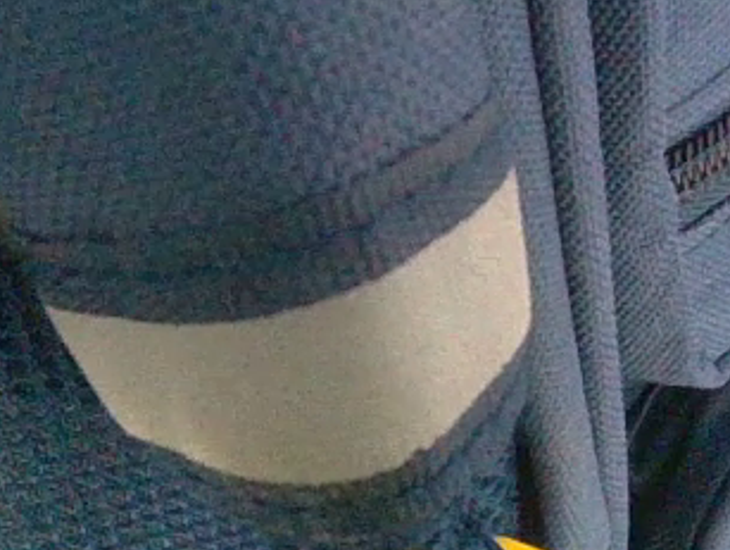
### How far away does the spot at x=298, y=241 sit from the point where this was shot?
I'd say 2.3 inches.

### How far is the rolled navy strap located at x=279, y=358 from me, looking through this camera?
That's 2.4 inches.

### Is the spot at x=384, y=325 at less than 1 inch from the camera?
No

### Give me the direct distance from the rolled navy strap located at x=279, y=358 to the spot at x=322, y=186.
About 0.5 inches, straight-line.

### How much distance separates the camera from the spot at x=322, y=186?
The depth is 2.3 inches.

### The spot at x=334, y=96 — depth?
About 2.2 inches from the camera.

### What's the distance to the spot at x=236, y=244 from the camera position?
Somewhere near 2.3 inches.

